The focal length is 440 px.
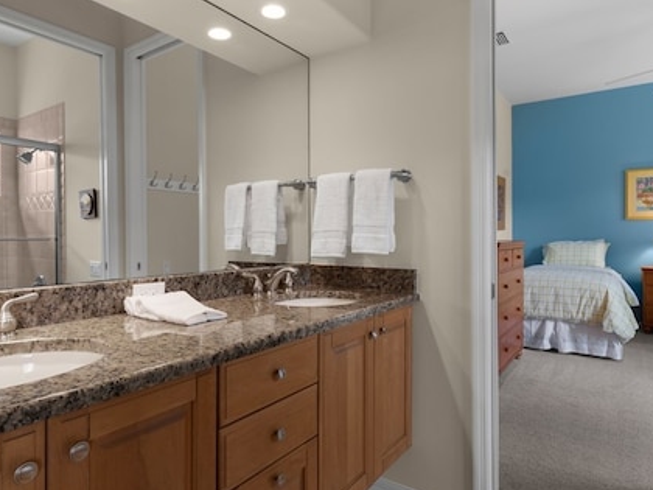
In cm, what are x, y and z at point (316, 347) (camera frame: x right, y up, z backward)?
(-3, -30, -130)

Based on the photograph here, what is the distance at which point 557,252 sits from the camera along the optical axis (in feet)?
18.8

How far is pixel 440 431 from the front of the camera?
1843 millimetres

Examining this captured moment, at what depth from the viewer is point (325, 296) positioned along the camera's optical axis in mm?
1980

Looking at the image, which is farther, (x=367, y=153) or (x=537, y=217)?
(x=537, y=217)

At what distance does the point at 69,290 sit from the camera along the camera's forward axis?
127cm

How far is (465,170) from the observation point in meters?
1.76

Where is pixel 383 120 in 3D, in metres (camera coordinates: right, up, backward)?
(0.25, 0.55, -1.96)

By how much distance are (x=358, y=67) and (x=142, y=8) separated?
3.11 feet

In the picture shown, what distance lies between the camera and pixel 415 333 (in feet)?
6.23

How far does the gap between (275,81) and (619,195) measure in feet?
17.3

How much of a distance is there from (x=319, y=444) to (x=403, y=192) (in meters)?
1.08

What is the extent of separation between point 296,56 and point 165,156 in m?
0.88

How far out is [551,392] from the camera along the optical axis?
10.3ft

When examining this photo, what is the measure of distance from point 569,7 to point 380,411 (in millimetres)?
3663

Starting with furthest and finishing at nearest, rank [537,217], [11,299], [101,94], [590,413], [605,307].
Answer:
[537,217] > [605,307] > [590,413] > [101,94] > [11,299]

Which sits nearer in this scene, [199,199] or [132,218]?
[132,218]

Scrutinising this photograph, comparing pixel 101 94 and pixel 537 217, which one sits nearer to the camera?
pixel 101 94

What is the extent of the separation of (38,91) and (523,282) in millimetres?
3880

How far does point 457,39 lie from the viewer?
5.81 ft

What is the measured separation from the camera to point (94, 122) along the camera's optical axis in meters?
1.37

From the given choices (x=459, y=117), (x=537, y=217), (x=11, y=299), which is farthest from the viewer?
(x=537, y=217)

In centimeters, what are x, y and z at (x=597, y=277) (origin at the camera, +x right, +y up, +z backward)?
(255, -31, -423)
